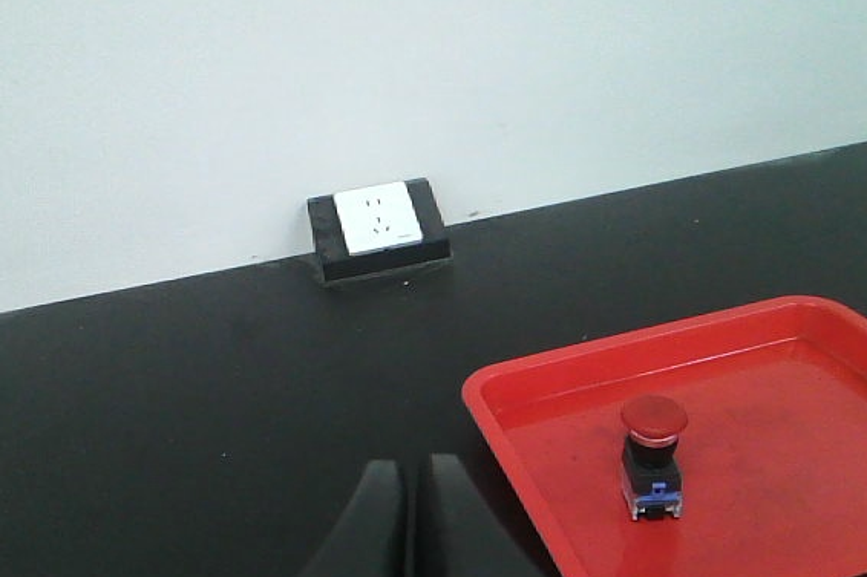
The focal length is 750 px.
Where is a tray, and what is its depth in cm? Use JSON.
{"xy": [798, 452], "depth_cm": 52.2}
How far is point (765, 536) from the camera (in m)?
0.462
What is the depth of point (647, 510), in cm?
47.8
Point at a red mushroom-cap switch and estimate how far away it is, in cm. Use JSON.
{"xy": [654, 418], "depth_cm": 45.4}
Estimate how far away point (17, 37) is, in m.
0.735
